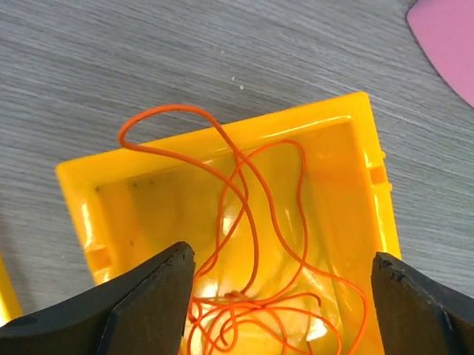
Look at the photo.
**Question:** Distance from the jaw tips to the yellow bin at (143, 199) along the approach axis?
Options: 5 millimeters | 52 millimeters | 11 millimeters | 24 millimeters
**Answer:** 52 millimeters

**Question:** Please report the left/right offset of the yellow bin from the gripper.
Options: 74 millimeters to the left | 74 millimeters to the right
**Answer:** 74 millimeters to the left

